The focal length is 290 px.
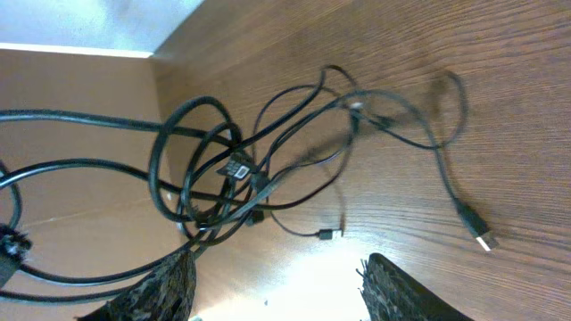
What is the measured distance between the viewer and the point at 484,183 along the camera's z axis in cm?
25.2

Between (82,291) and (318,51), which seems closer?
(318,51)

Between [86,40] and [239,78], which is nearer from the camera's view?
[239,78]

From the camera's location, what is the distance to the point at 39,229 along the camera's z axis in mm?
695

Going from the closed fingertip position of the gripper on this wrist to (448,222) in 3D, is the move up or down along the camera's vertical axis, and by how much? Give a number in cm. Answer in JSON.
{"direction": "down", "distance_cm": 2.6}

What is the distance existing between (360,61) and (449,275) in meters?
0.242

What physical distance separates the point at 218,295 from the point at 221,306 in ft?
0.091

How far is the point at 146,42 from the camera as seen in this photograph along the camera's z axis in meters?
0.756

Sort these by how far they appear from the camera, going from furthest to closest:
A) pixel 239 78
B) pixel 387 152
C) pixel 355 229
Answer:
pixel 239 78, pixel 355 229, pixel 387 152

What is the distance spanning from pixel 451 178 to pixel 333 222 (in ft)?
0.553

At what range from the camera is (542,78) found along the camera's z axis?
213 mm

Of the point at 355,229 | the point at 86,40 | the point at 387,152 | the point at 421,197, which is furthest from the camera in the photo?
the point at 86,40

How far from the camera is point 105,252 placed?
78.0cm

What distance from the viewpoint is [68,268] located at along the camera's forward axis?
726mm

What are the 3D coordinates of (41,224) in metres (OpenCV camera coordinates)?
(-0.588, 0.157, 0.698)

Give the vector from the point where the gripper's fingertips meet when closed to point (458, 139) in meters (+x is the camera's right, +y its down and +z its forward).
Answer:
(0.160, -0.053, 0.167)

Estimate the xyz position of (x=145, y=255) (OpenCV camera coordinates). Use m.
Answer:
(-0.402, 0.281, 0.843)

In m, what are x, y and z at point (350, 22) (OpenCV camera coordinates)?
(0.077, -0.156, 0.329)

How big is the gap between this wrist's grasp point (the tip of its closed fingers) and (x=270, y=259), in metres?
0.457

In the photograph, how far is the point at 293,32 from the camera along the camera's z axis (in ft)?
1.309

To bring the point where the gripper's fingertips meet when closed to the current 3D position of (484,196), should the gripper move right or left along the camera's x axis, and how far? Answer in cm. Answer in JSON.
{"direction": "right", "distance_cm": 17.7}

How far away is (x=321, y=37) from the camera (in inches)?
14.31

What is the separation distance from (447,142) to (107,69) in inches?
33.89

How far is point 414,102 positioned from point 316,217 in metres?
0.209

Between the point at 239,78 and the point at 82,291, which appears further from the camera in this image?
the point at 82,291

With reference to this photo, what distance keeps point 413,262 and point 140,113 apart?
808mm

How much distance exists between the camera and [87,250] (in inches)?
29.69
